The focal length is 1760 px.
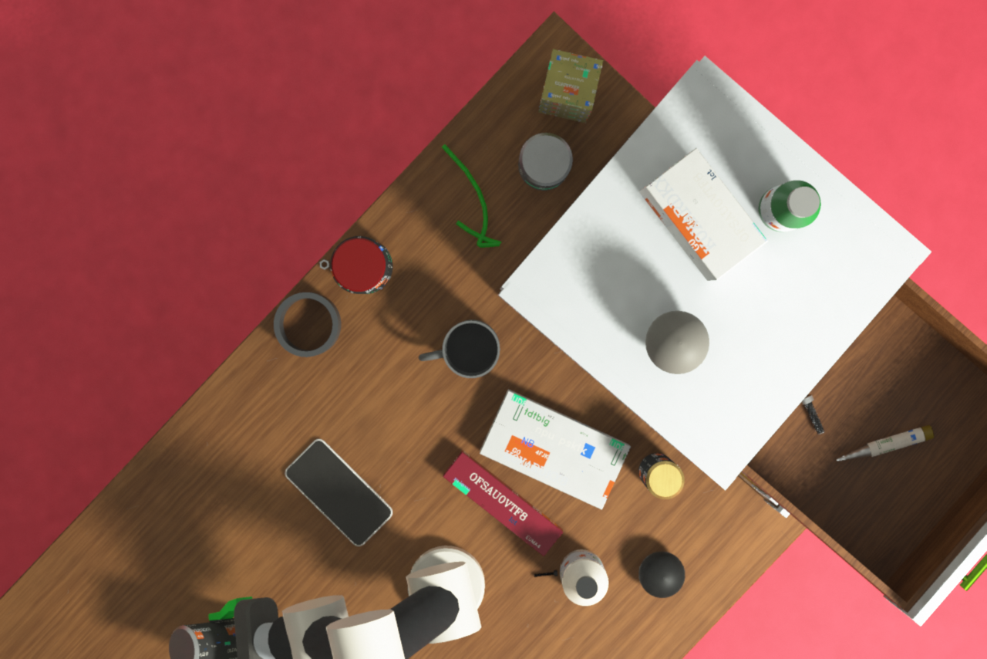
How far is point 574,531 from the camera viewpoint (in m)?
2.564

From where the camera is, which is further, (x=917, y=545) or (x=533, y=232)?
(x=533, y=232)

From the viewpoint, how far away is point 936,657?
3.191 meters

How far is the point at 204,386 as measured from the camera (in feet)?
8.399

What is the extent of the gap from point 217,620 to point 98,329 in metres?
0.880

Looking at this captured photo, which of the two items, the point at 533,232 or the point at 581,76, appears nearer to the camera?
the point at 581,76

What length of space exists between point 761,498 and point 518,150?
0.617 meters

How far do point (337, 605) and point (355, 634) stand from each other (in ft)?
0.720

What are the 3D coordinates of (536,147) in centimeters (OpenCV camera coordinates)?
(5.9, -25.3, 244.3)

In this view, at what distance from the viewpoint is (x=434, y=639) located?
2372mm

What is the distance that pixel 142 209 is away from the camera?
3.176 metres

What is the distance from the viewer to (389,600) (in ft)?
8.419

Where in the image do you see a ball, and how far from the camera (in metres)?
(677, 342), 1.809 metres

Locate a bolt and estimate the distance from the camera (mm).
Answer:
[813,413], 2028 mm

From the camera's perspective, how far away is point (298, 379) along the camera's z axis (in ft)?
8.398

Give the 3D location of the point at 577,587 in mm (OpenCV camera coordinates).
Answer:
(116, 354, 2418)

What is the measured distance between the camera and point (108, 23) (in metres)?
3.170

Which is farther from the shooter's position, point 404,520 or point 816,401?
point 404,520

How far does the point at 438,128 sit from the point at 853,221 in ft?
4.621
